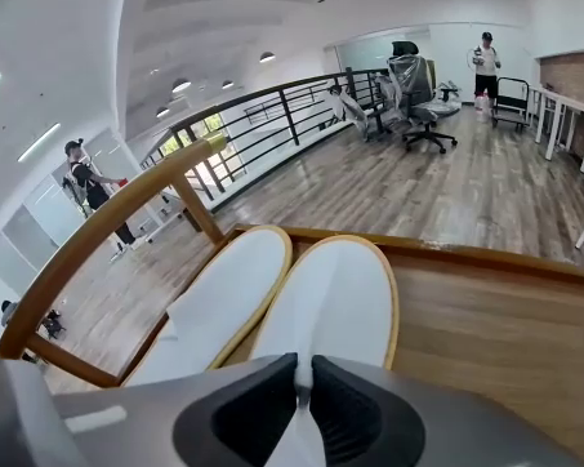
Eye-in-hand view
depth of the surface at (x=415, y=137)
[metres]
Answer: 1.91
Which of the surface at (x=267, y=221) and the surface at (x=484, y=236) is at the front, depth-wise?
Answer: surface at (x=484, y=236)
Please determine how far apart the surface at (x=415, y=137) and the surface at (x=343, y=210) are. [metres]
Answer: 1.48
